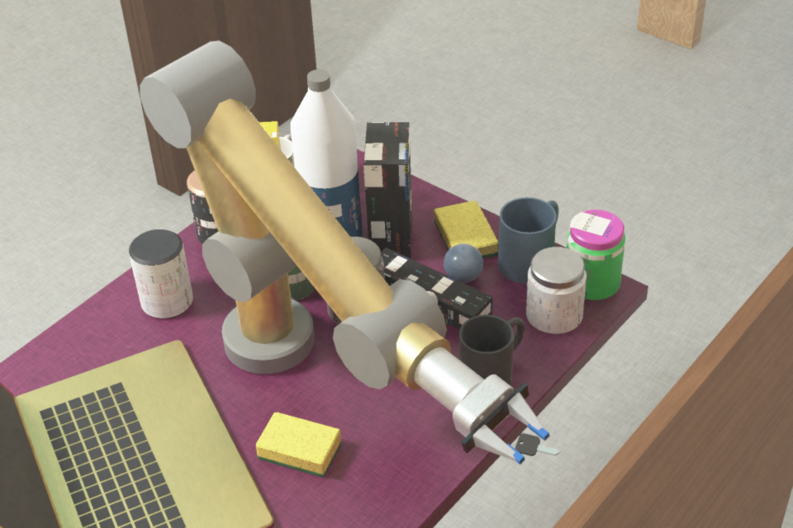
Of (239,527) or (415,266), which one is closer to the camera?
(239,527)

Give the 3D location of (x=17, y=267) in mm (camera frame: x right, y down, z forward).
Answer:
(-982, 10, 3332)

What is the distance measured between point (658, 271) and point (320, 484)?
1834mm

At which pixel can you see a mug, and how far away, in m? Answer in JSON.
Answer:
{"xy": [523, 243], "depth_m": 1.793}

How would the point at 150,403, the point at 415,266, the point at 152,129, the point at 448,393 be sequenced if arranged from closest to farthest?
the point at 448,393
the point at 150,403
the point at 415,266
the point at 152,129

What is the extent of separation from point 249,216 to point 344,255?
14.5 cm

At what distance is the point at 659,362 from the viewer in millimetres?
3009

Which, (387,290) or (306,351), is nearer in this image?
(387,290)

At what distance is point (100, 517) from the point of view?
1546 mm

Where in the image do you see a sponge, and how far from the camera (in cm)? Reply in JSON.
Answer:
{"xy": [299, 445], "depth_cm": 159.9}

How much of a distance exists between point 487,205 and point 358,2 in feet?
3.686

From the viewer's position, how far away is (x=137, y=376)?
1.717 meters

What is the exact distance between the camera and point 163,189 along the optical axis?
11.653ft

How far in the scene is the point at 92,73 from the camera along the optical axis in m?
3.992

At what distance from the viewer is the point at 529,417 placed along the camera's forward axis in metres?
1.455

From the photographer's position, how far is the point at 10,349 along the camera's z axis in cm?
311.3

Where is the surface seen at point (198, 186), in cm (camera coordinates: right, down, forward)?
(-28.6, -11.3, 185.8)

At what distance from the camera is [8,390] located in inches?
66.36

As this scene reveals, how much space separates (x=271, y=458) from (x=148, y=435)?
0.166 m
